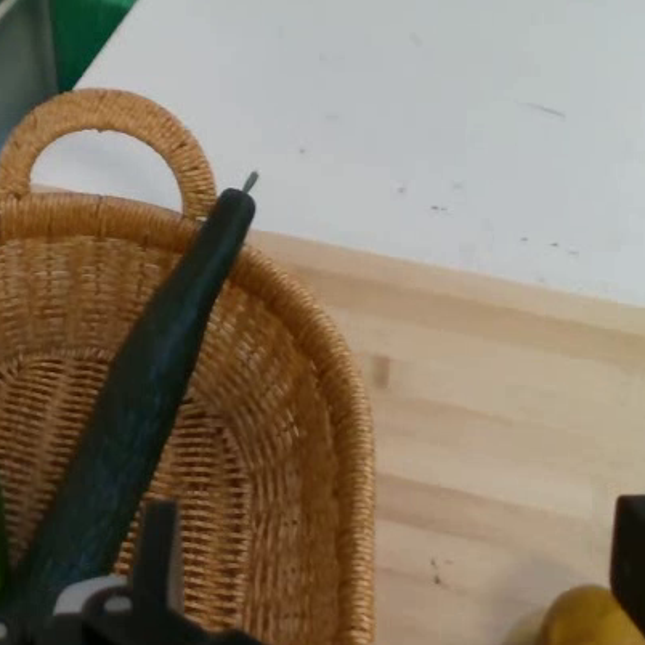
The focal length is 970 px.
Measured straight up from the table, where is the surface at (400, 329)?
0.0 cm
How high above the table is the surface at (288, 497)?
1.9 cm
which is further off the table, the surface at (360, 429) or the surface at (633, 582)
The surface at (633, 582)
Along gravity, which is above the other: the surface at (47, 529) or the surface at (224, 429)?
The surface at (47, 529)
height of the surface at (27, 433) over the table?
1.8 cm
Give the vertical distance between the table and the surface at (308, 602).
3.2 cm
